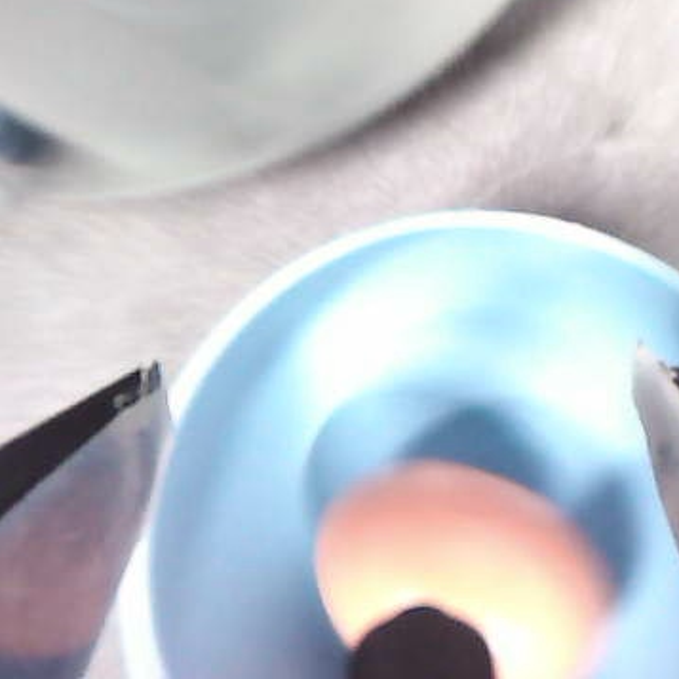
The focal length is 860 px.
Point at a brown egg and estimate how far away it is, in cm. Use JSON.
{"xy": [451, 537], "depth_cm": 16.0}
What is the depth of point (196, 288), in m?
0.209
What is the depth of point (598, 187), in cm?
20.6
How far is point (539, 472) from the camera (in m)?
0.184
